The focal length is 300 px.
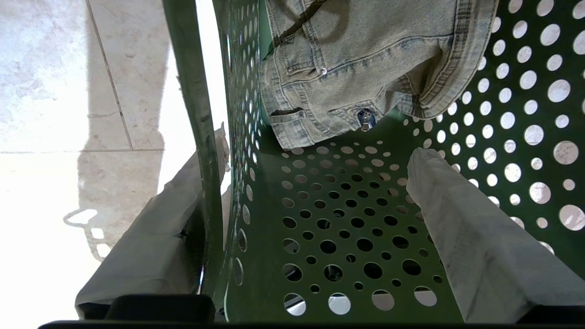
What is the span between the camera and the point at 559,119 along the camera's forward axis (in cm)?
19.7

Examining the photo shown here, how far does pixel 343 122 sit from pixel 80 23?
0.371m

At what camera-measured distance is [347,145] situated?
38.3cm

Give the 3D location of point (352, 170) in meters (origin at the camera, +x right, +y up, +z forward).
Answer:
(0.070, -0.002, 0.344)

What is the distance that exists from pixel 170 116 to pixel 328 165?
0.273 m

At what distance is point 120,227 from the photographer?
58.1 cm

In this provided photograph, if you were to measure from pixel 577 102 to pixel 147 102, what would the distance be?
1.595 ft

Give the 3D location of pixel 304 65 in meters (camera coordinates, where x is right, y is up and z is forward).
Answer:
(0.013, 0.109, 0.312)

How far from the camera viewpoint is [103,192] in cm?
53.4

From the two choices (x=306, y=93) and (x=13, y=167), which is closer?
(x=306, y=93)

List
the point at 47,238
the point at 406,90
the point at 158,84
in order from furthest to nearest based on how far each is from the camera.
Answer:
the point at 47,238 > the point at 158,84 > the point at 406,90

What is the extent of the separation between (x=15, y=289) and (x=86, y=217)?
0.294 metres

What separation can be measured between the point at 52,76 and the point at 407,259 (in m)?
0.518

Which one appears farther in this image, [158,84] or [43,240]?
[43,240]

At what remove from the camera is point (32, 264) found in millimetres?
617

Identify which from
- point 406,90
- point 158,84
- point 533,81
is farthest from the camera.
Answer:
point 158,84

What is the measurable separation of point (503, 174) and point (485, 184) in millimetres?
20

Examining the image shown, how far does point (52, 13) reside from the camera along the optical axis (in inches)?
15.07

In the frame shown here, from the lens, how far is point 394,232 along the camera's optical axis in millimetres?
263

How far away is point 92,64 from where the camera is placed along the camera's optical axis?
1.372 ft

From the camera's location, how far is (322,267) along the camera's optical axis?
0.233 m

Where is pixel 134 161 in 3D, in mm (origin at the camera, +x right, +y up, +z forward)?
(-270, 11, 505)

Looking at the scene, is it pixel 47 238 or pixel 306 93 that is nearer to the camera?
pixel 306 93
